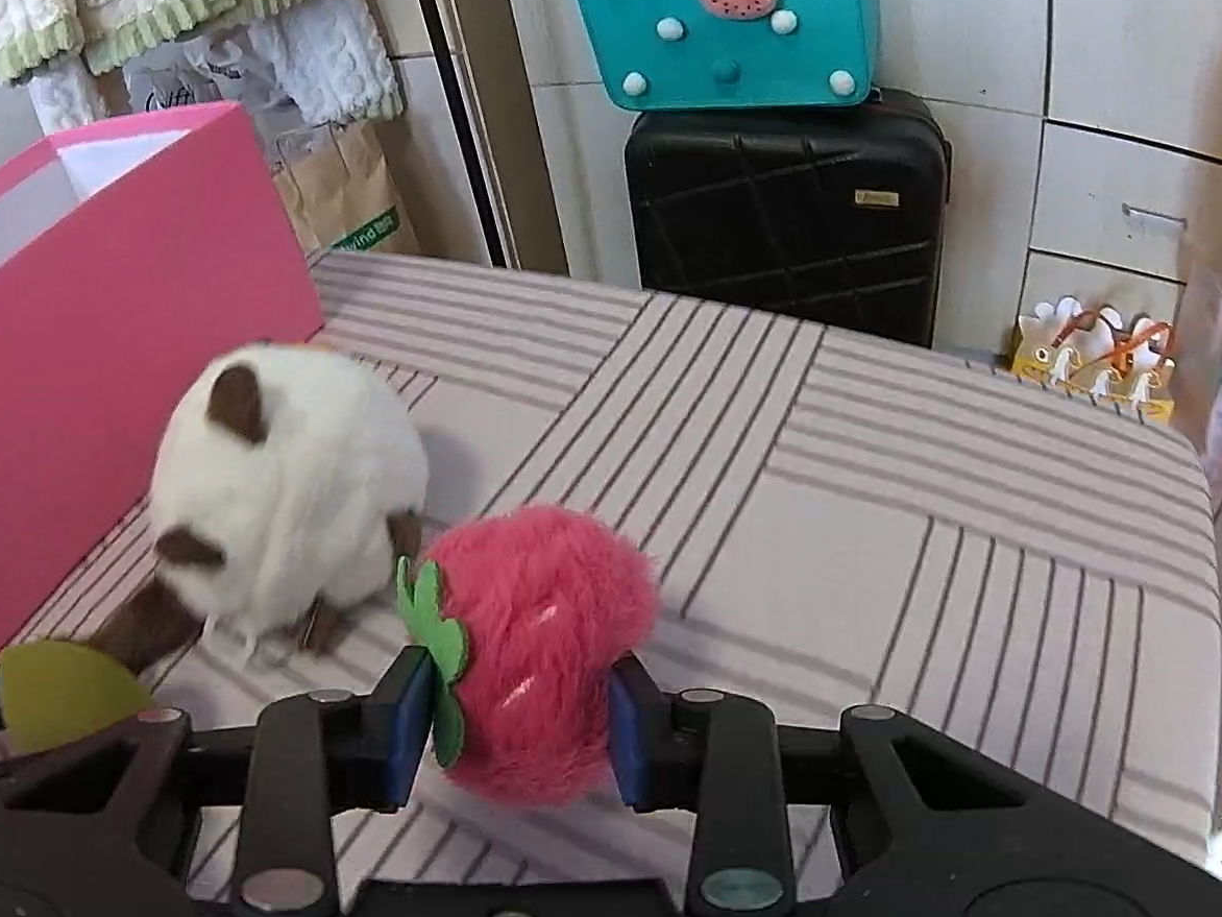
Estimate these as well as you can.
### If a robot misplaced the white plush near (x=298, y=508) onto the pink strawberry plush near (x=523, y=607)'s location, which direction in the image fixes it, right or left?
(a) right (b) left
b

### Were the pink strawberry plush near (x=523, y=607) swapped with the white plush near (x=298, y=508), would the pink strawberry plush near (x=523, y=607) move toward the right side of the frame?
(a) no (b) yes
a

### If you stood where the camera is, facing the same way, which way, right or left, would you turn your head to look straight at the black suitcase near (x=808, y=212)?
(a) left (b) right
b

